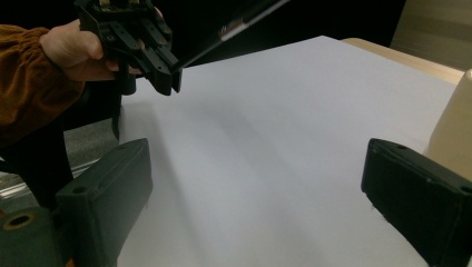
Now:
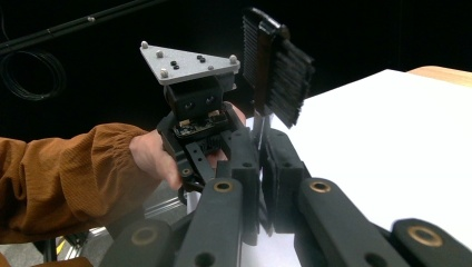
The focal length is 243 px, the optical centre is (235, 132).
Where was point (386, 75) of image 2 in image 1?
[321, 40]
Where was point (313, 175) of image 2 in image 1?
[249, 117]
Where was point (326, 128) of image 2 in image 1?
[265, 80]
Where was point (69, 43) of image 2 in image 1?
out of view
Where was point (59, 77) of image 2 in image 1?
out of view
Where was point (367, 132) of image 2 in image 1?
[300, 85]
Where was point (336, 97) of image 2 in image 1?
[277, 54]
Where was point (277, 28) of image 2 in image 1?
moved
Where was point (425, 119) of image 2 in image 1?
[347, 77]
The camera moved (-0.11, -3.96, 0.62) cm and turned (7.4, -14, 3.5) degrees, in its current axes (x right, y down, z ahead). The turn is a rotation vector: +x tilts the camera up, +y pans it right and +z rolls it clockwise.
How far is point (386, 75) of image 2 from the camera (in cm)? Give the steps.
In image 1: (321, 40)
Lens distortion: small
With the camera's turn undone = (321, 40) rotated by (-7.4, 14, -3.5) degrees = (384, 58)
Disparity in y = 58 - 75 = -17 px
Pixels from centre = 58 - 132 = -74 px
Depth = (focal length × move down - pixels from centre × move ahead) / disparity = (243 × (-3.96) - (-74) × 0.62) / (-17) = (-962.28 - (-45.88)) / (-17) = -916.4 / (-17) = 53.9 cm
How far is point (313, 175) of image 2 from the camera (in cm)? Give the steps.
In image 1: (249, 117)
Lens distortion: small
With the camera's turn undone = (249, 117) rotated by (-7.4, 14, -3.5) degrees = (311, 146)
Disparity in y = 146 - 175 = -29 px
Pixels from centre = 146 - 132 = 14 px
Depth = (focal length × move down - pixels from centre × move ahead) / disparity = (243 × (-3.96) - 14 × 0.62) / (-29) = (-962.28 - 8.68) / (-29) = -970.96 / (-29) = 33.5 cm
